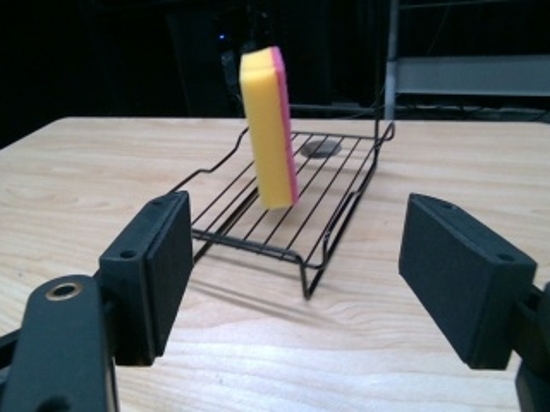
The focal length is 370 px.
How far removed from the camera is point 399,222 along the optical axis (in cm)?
32.3

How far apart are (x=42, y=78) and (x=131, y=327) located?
59.64 inches

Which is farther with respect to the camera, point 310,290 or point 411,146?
point 411,146

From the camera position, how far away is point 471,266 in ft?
0.241

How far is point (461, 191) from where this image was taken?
34.5cm

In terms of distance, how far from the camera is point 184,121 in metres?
0.599

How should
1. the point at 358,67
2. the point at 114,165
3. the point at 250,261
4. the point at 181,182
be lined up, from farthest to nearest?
the point at 358,67 → the point at 114,165 → the point at 181,182 → the point at 250,261

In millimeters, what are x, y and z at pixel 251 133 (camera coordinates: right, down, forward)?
(-17, -52, 266)

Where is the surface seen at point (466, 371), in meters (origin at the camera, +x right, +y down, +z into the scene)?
(0.107, 0.093, 0.211)

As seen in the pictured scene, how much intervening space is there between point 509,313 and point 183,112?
1.702m

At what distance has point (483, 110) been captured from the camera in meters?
1.851

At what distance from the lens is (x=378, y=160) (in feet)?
1.351

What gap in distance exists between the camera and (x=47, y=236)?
0.386 metres

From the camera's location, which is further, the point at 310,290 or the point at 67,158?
the point at 67,158

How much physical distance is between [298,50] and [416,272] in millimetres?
1812

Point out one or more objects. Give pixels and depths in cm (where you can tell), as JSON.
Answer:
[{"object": "black wire rack", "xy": [332, 232]}, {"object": "yellow sponge", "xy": [263, 129], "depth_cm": 26.3}]

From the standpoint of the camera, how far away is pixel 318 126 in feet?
1.660

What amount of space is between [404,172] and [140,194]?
0.961 ft
